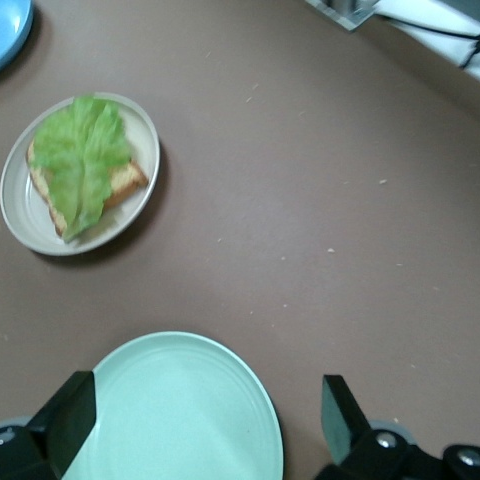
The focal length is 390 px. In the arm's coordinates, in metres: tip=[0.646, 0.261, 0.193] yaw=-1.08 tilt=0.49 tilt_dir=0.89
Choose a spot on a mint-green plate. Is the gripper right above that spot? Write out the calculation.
Mint-green plate: at (187, 414)
Spot straight below the gripper: (269, 377)
Gap right in the picture ≈ -0.076 m
Gap up in the picture ≈ -0.031 m
Picture right, in the arm's axes = (cos(yaw), sin(yaw)) = (cos(-1.08), sin(-1.08)) = (0.471, -0.882)
Picture up, in the arm's axes = (-sin(yaw), cos(yaw)) = (0.882, 0.471)
Move = gap right × picture right + gap up × picture up = -0.076 × (0.471, -0.882) + (-0.031) × (0.882, 0.471) = (-0.063, 0.052) m
Goal = tip + move = (0.646, 0.261) + (-0.063, 0.052) = (0.583, 0.313) m
Length of the move = √((-0.063)² + 0.052²) = 0.082 m
Lined up (within 0.02 m)? 0.082 ≥ 0.02, so no
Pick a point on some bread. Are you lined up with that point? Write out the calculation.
Bread: at (129, 179)
Spot straight below the gripper: (269, 377)
Gap right in the picture ≈ -0.142 m
Gap up in the picture ≈ 0.206 m
Picture right, in the arm's axes = (cos(yaw), sin(yaw)) = (cos(-1.08), sin(-1.08)) = (0.471, -0.882)
Picture up, in the arm's axes = (-sin(yaw), cos(yaw)) = (0.882, 0.471)
Move = gap right × picture right + gap up × picture up = -0.142 × (0.471, -0.882) + 0.206 × (0.882, 0.471) = (0.115, 0.222) m
Goal = tip + move = (0.646, 0.261) + (0.115, 0.222) = (0.761, 0.483) m
Length of the move = √(0.115² + 0.222²) = 0.250 m
Lined up (within 0.02 m)? 0.250 ≥ 0.02, so no
